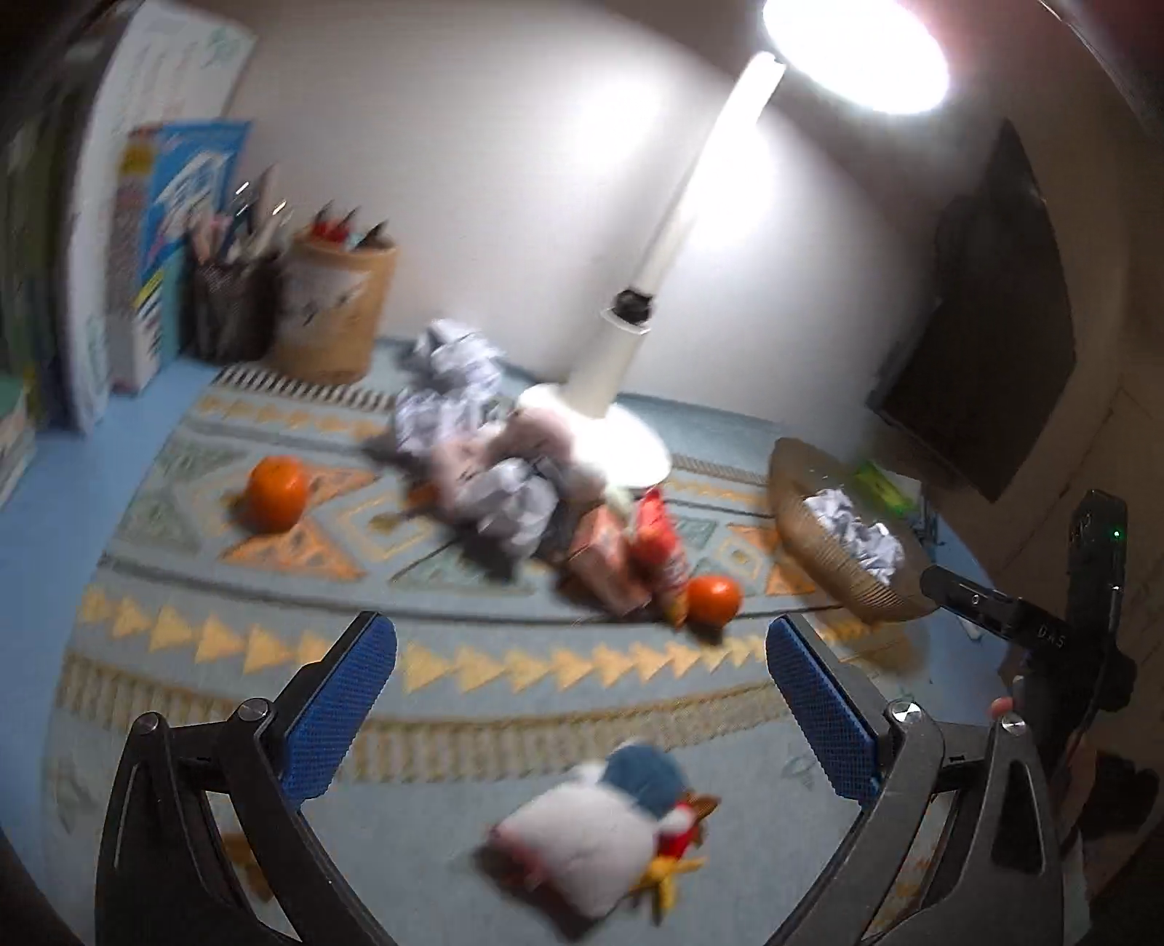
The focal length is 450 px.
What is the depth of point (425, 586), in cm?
23.2
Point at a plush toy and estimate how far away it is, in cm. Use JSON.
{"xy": [591, 839], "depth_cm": 12.0}
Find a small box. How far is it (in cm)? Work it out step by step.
Pixel: (600, 557)
Edges: (577, 576), (628, 554)
Apparent size = sqrt((628 - 577)^2 + (576 - 554)^2) = 56 px
Physical size ≈ 3.4 cm
Distance from the camera = focal length * physical size / apparent size = 450 * 3.4 / 56 = 27.3 cm
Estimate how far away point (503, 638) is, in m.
0.228
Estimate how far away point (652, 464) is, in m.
0.412
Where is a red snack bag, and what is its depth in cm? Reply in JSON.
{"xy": [656, 546], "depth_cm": 25.8}
